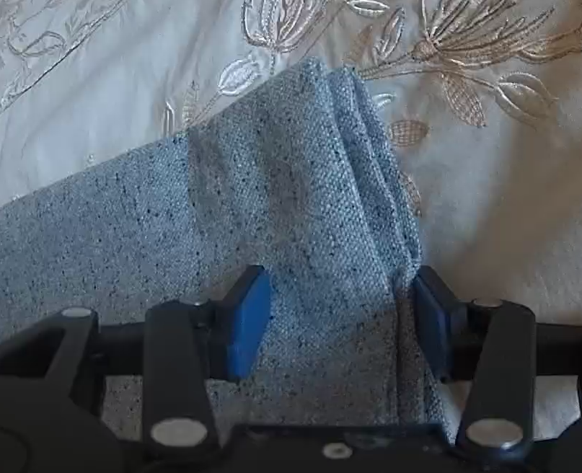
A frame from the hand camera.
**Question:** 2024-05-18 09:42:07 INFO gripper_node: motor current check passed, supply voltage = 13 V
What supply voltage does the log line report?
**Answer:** The log line reports a supply voltage of 13 V.

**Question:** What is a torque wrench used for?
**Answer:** A torque wrench is used to tighten a bolt or nut to a specific, set amount of turning force.

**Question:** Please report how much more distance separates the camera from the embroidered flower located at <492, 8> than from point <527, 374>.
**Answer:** About 1.7 inches.

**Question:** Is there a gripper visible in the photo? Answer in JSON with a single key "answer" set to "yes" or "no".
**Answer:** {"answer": "yes"}

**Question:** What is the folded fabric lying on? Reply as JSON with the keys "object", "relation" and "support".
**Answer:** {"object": "folded blue-grey fabric", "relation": "on", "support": "pale embroidered cloth"}

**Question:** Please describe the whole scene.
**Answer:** A piece of folded blue-grey woven fabric lies on a pale, shiny cloth decorated with embroidered flowers and leaves. A black gripper with blue pads on its fingers reaches in from the bottom of the view, with one finger over the fabric and the other by its folded edge.

